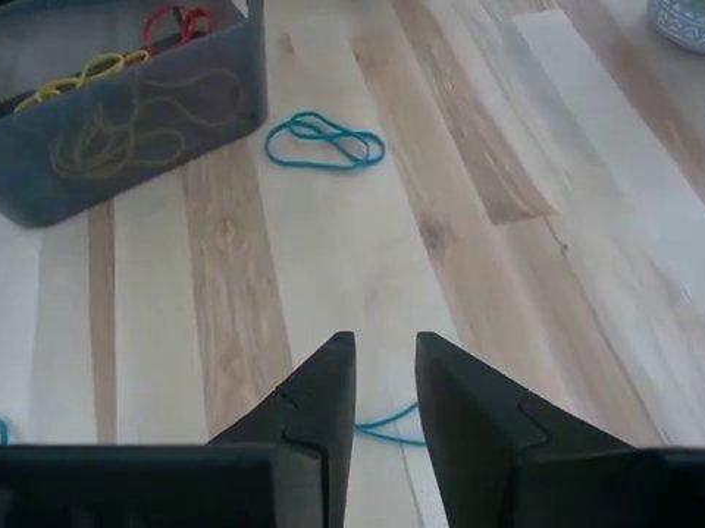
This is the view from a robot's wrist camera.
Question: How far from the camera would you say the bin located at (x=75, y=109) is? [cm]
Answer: 23.9 cm

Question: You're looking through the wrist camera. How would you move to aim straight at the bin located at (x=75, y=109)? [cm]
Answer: left: 14.5 cm, then up: 4.6 cm

